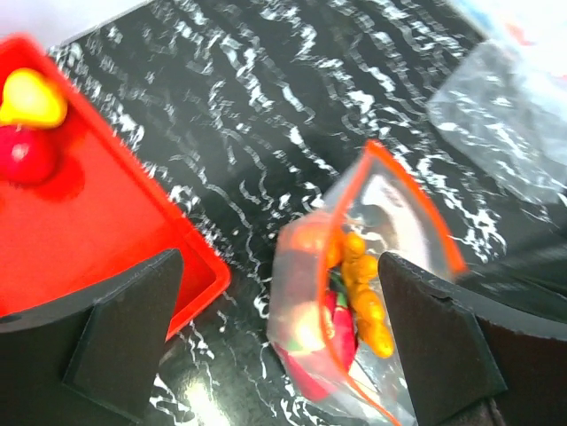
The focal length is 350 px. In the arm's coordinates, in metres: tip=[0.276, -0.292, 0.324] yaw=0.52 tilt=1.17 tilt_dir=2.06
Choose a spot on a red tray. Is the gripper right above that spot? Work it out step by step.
Red tray: at (75, 230)
Where the gripper would land: (266, 303)
Offset right in the image ~ -0.256 m
Offset up in the image ~ 0.090 m
Image right, in the arm's axes = (cos(yaw), sin(yaw)) = (cos(0.52), sin(0.52)) = (0.868, 0.497)
Image up, in the arm's axes = (-sin(yaw), cos(yaw)) = (-0.497, 0.868)
Move = offset right * image right + offset up * image up = -0.256 * (0.868, 0.497) + 0.090 * (-0.497, 0.868) = (-0.267, -0.049) m
Target = tip + move = (0.276, -0.292) + (-0.267, -0.049) = (0.009, -0.341) m
Distance to move = sqrt((-0.267)**2 + (-0.049)**2) = 0.271 m
Lined up (within 0.02 m)? 0.271 >= 0.02, so no
